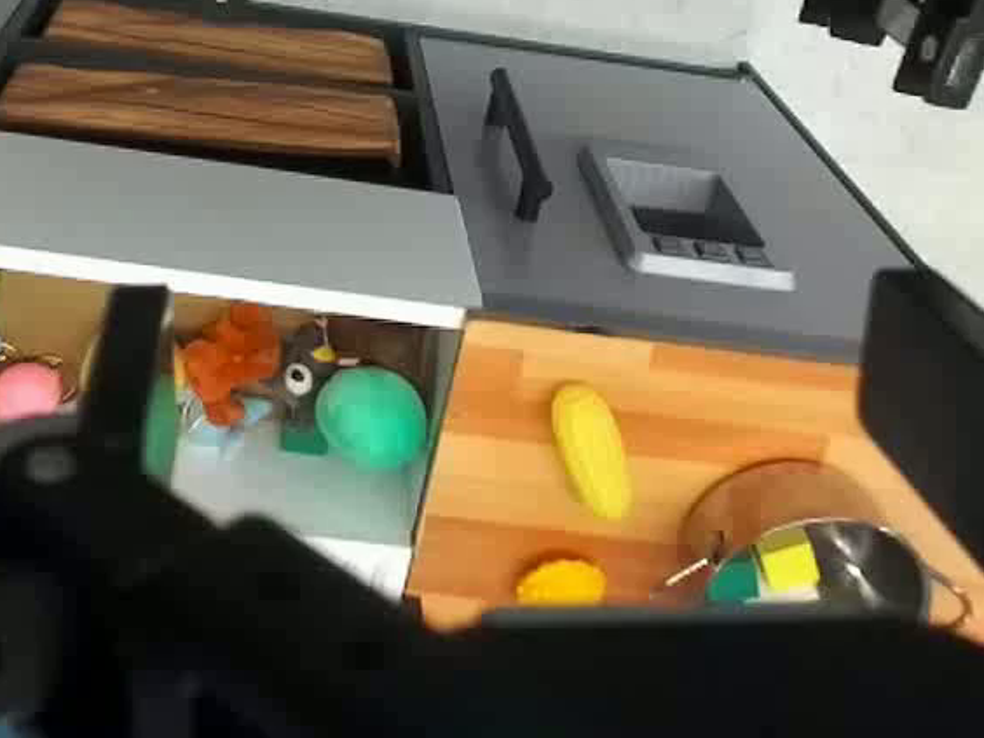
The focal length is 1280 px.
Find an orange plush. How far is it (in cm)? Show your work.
Position in the image: (238, 349)
Endpoints: (197, 397), (274, 326)
Apparent span = √((274 - 197)² + (397 - 326)²) = 105 px
Real span ≈ 6.9 cm
Depth = focal length × real span / apparent span = 1280 × 6.9 / 105 = 84.1 cm
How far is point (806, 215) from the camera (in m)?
0.927
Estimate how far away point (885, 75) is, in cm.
129.5
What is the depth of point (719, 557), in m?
0.768
